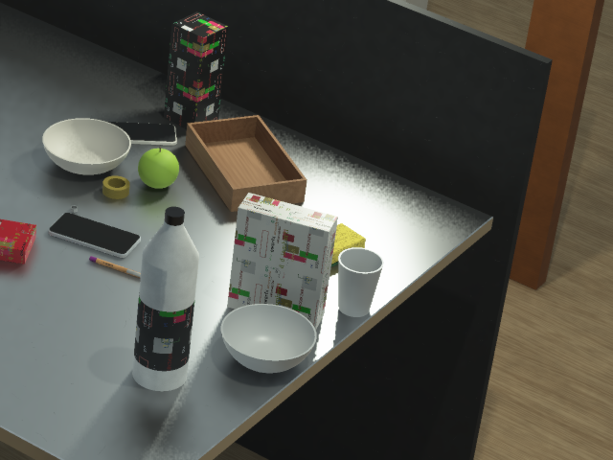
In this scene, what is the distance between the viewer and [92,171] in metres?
3.892

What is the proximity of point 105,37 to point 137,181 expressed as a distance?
613 millimetres

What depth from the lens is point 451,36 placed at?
3.968 metres

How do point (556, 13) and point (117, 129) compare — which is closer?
point (117, 129)

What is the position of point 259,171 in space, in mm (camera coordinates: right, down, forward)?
(-88, -110, 4009)

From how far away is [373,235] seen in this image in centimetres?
387.4

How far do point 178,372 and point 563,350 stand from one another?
6.360ft

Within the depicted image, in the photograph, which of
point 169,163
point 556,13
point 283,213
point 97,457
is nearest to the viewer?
point 97,457

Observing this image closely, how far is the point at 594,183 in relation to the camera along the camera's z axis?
5.844 metres

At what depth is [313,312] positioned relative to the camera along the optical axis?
3586mm

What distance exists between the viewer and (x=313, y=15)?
13.543 feet

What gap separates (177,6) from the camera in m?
4.310

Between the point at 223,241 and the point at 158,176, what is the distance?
0.606 feet

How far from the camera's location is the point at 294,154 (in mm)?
4079

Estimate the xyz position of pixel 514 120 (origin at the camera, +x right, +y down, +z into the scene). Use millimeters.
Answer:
(383, -202, 3966)

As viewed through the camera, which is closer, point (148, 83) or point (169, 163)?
point (169, 163)

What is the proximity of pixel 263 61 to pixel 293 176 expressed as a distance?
374mm
